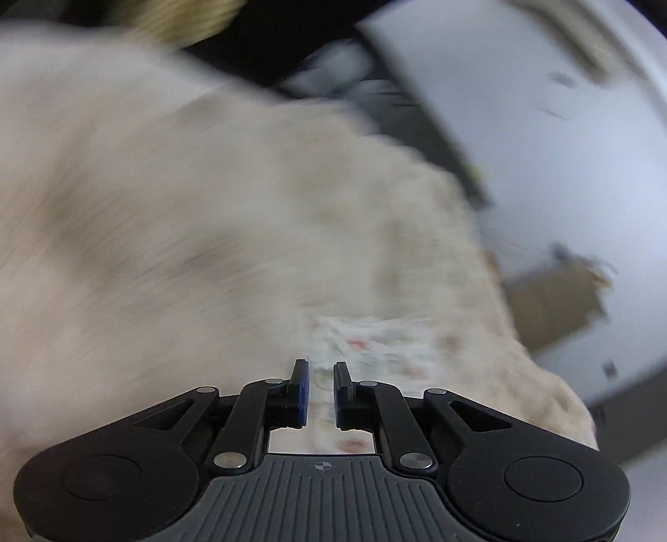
Need depth of the surface at (373, 98) from the camera. (in m)
Answer:
~1.69 m
When you look at this photo, can you tell me which of the two, the surface at (353, 71) or the surface at (351, 148), is positioned farther away from the camera that took it?
Answer:
the surface at (353, 71)
what's the gap in depth from the surface at (379, 71) to the surface at (479, 98)
(in m)
Answer:
~0.69 m
What's the distance from my viewpoint to the surface at (366, 99)? (in m)
Answer:
~1.70 m
What's the z-distance of the surface at (482, 73) from the camera? (in m)
Answer:
~1.61 m
Can you measure the surface at (479, 98) to the surface at (482, 73)? (in m)
Answer:
~0.23 m
